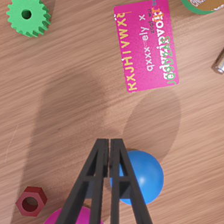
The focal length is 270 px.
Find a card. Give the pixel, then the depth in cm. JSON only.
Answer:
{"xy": [146, 45], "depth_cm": 26.5}

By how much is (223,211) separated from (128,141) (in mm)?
131

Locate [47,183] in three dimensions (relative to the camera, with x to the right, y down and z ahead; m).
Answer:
(-0.069, 0.076, 0.286)

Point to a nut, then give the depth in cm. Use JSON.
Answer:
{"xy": [28, 207], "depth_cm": 28.2}

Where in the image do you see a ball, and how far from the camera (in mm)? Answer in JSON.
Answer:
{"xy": [145, 175], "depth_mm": 234}

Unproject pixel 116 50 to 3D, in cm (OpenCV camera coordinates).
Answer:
(0.4, -6.2, 26.7)

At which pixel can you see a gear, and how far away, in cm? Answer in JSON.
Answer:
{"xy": [23, 13], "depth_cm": 24.7}

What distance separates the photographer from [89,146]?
28.0cm

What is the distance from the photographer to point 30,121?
276 mm

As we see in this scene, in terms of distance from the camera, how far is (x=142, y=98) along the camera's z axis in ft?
0.898

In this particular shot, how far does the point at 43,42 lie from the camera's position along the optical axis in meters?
0.265

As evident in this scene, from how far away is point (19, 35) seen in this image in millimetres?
264

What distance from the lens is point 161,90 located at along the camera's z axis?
0.895 feet

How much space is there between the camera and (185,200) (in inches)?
11.41

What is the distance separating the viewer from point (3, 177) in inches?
11.19
